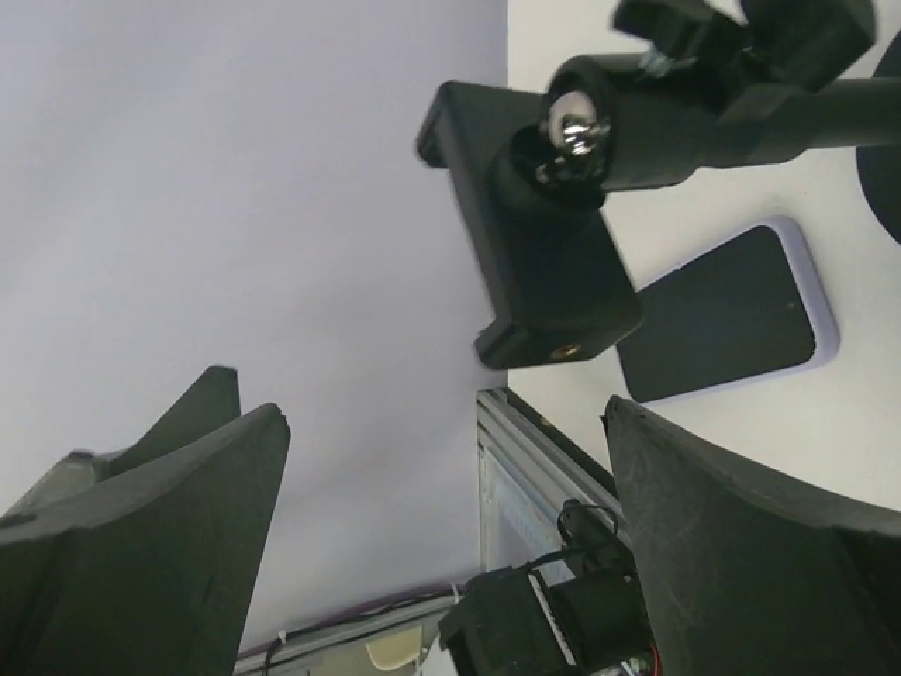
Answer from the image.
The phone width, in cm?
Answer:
7.1 cm
